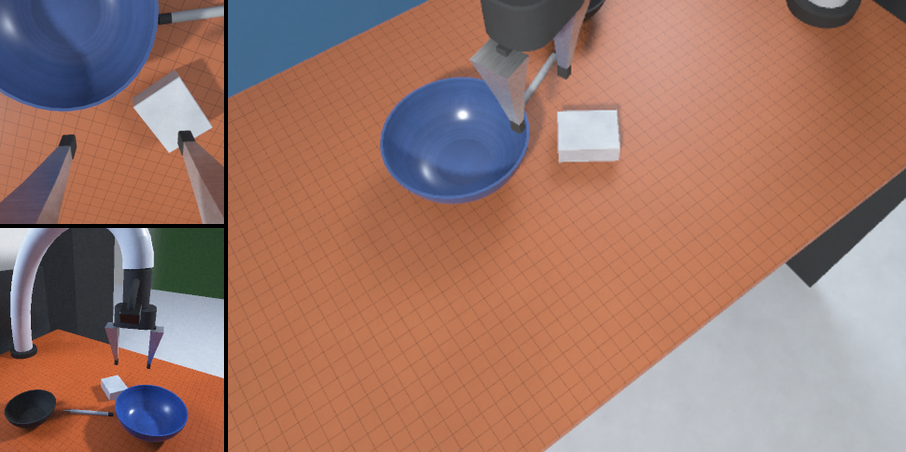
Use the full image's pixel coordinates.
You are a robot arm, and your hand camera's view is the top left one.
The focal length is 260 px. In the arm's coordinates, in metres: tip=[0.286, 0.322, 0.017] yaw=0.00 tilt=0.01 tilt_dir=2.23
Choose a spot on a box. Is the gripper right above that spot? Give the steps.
Box: pixel (170, 110)
Where the gripper would land: (125, 87)
Error right in the image ≈ 0.044 m
Error up in the image ≈ -0.017 m
Image right, in the arm's axes = (cos(yaw), sin(yaw)) = (cos(0.00), sin(0.00)) = (1.000, 0.000)
Image up, in the arm's axes = (-sin(yaw), cos(yaw)) = (0.000, 1.000)
Move = error right · image right + error up · image up = 0.044 · (1.000, 0.000) + (-0.017) · (0.000, 1.000) = (0.044, -0.017) m
Goal = tip + move = (0.286, 0.322) + (0.044, -0.017) = (0.330, 0.305) m
Length of the move = √(0.044² + (-0.017)²) = 0.047 m
Lined up (within 0.02 m)? 0.047 ≥ 0.02, so no
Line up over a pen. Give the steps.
Pen: pixel (219, 11)
Where the gripper would land: (125, 87)
Error right in the image ≈ 0.086 m
Error up in the image ≈ 0.074 m
Image right, in the arm's axes = (cos(yaw), sin(yaw)) = (cos(0.00), sin(0.00)) = (1.000, 0.000)
Image up, in the arm's axes = (-sin(yaw), cos(yaw)) = (0.000, 1.000)
Move = error right · image right + error up · image up = 0.086 · (1.000, 0.000) + 0.074 · (0.000, 1.000) = (0.086, 0.074) m
Goal = tip + move = (0.286, 0.322) + (0.086, 0.074) = (0.372, 0.396) m
Length of the move = √(0.086² + 0.074²) = 0.113 m
Lined up before moving (within 0.02 m)? 0.113 ≥ 0.02, so no
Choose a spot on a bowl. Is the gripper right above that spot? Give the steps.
Bowl: pixel (55, 47)
Where the gripper would land: (125, 87)
Error right in the image ≈ -0.067 m
Error up in the image ≈ 0.045 m
Image right, in the arm's axes = (cos(yaw), sin(yaw)) = (cos(0.00), sin(0.00)) = (1.000, 0.000)
Image up, in the arm's axes = (-sin(yaw), cos(yaw)) = (0.000, 1.000)
Move = error right · image right + error up · image up = -0.067 · (1.000, 0.000) + 0.045 · (0.000, 1.000) = (-0.067, 0.045) m
Goal = tip + move = (0.286, 0.322) + (-0.067, 0.045) = (0.219, 0.367) m
Length of the move = √((-0.067)² + 0.045²) = 0.081 m
Lined up (within 0.02 m)? 0.081 ≥ 0.02, so no
